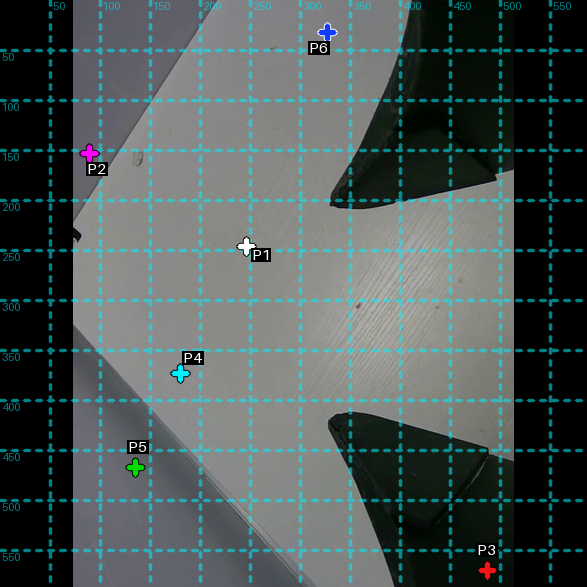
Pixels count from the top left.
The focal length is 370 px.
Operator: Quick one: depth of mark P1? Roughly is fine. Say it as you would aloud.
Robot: eighteen inches
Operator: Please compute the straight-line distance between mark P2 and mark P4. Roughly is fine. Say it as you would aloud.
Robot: fifteen inches
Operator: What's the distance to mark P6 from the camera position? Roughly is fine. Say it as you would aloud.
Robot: twenty inches
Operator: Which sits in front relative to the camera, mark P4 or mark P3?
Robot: mark P3
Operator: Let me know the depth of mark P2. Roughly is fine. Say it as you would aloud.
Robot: twenty-three inches
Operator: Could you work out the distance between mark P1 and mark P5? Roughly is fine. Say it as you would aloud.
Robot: twelve inches
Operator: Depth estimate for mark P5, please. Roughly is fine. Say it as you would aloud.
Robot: seventeen inches
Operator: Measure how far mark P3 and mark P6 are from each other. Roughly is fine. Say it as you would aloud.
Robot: twenty-four inches
